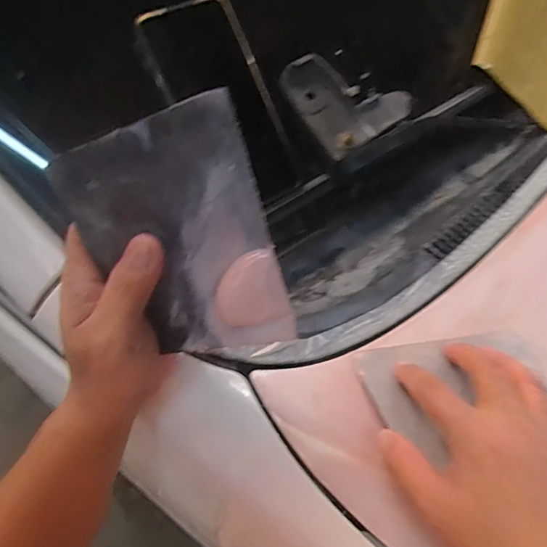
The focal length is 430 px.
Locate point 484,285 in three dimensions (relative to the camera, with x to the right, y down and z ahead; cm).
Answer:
(18.0, 1.0, 36.3)

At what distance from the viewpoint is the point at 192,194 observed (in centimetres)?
21.1

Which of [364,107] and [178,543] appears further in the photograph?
[178,543]

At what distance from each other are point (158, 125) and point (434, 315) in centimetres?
26.4

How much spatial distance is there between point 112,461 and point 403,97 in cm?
38.6

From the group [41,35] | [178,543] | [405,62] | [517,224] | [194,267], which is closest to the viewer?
[194,267]

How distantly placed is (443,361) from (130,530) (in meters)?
1.406

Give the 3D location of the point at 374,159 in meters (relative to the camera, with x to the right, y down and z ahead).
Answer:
(0.089, -0.101, 0.376)

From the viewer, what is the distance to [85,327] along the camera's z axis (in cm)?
22.3

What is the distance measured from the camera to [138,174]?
0.678 ft

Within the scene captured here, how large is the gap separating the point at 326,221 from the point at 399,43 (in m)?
0.207

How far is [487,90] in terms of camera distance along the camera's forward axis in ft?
1.417

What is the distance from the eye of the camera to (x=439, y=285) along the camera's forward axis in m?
0.362

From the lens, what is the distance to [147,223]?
0.724 ft

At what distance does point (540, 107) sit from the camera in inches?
16.75

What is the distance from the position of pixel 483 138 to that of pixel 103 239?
0.384 metres

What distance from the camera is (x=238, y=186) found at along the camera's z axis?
0.207 m

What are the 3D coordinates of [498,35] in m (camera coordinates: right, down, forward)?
(0.225, -0.238, 0.426)

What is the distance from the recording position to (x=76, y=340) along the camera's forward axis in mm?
224

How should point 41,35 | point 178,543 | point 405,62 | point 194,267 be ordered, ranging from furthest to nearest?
point 178,543, point 405,62, point 41,35, point 194,267

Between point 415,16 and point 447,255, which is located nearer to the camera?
point 447,255

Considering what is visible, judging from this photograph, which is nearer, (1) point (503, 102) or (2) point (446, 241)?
(2) point (446, 241)

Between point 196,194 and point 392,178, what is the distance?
0.232 metres
